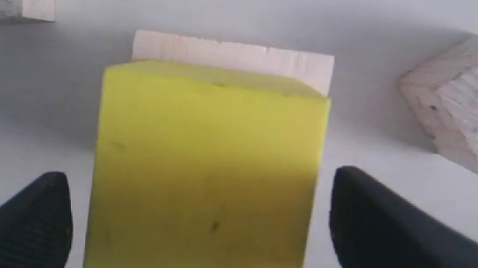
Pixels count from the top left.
To close the gap between the yellow cube at (x=208, y=151) and the medium pale wood cube at (x=309, y=67) by moving only the medium pale wood cube at (x=309, y=67), which way should the arm slide it in the image, right or left? Answer: Left.
Suppose the robot is aiming for the yellow cube at (x=208, y=151) but is positioned above the medium pale wood cube at (x=309, y=67) by mistake. To fix this, should it move left or right? Answer: Left.
If pixel size alone were used to judge real size, would that method underestimate or overestimate the yellow cube at (x=208, y=151) relative to the medium pale wood cube at (x=309, y=67)? Answer: Overestimate.
Which of the yellow cube at (x=208, y=151) or the medium pale wood cube at (x=309, y=67) leaves more empty space between itself and the bottom of the image? Answer: The medium pale wood cube.
If the camera fired its flash, would the medium pale wood cube at (x=309, y=67) catch less of that light than the yellow cube at (x=208, y=151)? Answer: Yes.
In top-left-origin pixel coordinates, would checking whether the y of the yellow cube at (x=208, y=151) exceeds the y of the medium pale wood cube at (x=309, y=67) return true? Answer: Yes.
